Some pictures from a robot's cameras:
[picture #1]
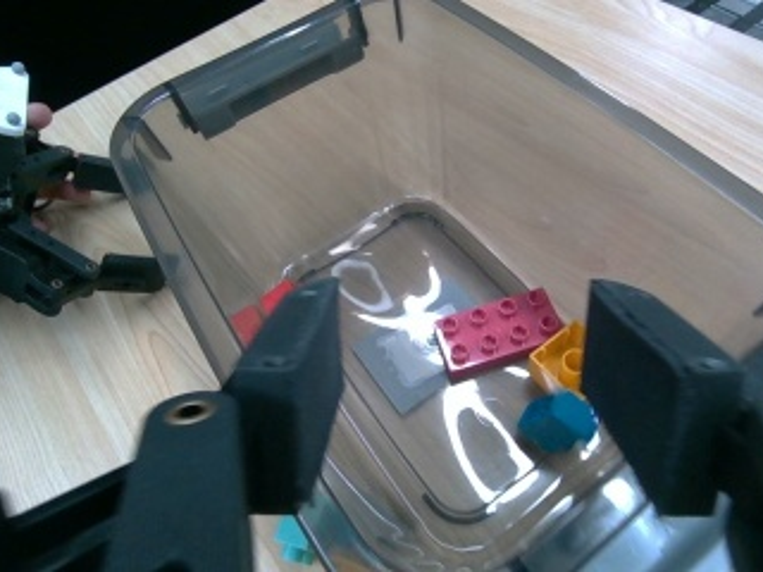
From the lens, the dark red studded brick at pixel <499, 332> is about 10.5 inches away.
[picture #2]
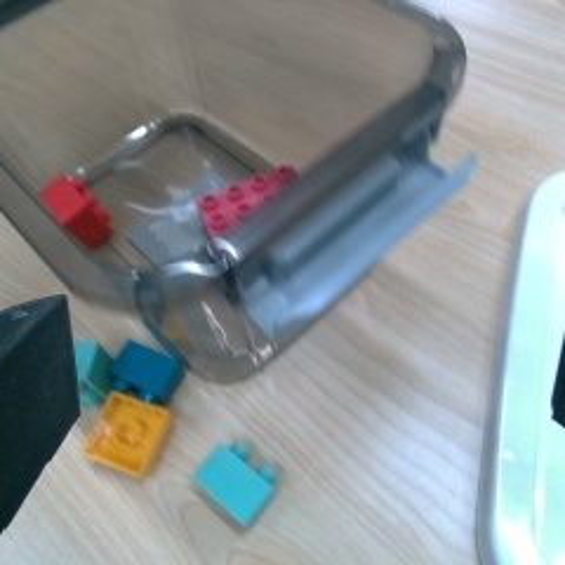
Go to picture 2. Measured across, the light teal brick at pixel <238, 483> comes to 0.9 inches.
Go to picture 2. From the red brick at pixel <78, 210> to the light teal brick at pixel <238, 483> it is 6.7 inches.
